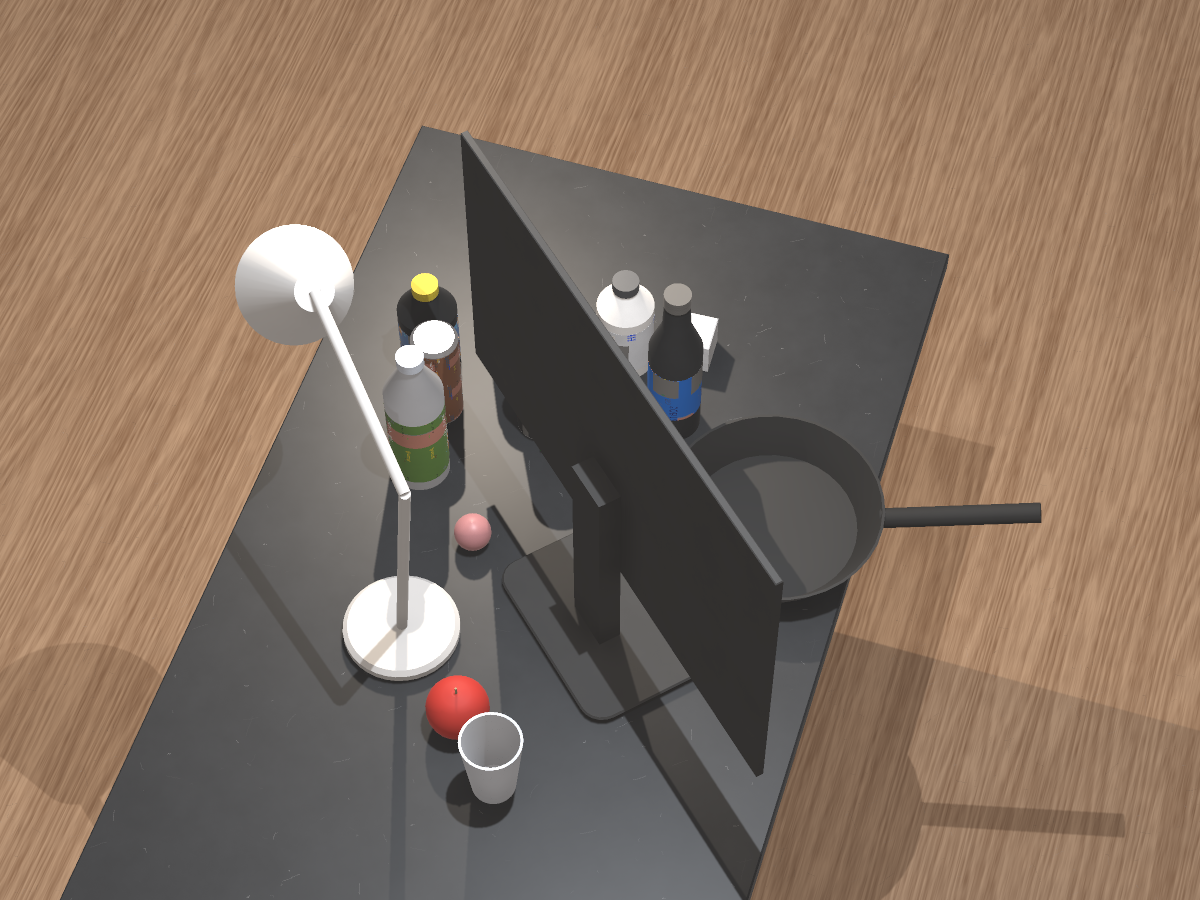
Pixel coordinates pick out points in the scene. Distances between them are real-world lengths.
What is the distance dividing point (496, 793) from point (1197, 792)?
129.4 centimetres

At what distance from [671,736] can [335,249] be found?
2.032 ft

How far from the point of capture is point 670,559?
2.558 metres

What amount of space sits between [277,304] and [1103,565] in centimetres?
164.8

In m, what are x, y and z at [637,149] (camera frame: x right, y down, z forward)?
(0.060, -0.480, 4.256)

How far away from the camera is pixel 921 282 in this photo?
10.216 feet

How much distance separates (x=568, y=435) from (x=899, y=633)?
3.889 ft

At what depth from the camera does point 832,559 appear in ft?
9.506

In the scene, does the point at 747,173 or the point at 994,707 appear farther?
the point at 747,173

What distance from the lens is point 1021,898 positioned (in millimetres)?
3531

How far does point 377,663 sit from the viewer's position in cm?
281.0

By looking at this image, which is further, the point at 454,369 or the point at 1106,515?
the point at 1106,515

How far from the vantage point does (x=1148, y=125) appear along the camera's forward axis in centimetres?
428.2

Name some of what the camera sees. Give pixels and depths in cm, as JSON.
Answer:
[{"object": "bottle", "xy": [677, 361], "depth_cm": 287.0}, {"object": "cup", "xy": [491, 755], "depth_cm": 274.6}]

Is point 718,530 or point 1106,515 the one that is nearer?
point 718,530

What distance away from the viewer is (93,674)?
372.4 cm

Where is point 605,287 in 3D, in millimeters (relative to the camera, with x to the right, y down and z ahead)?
(6, -190, 3111)

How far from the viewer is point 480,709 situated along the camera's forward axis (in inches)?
108.03
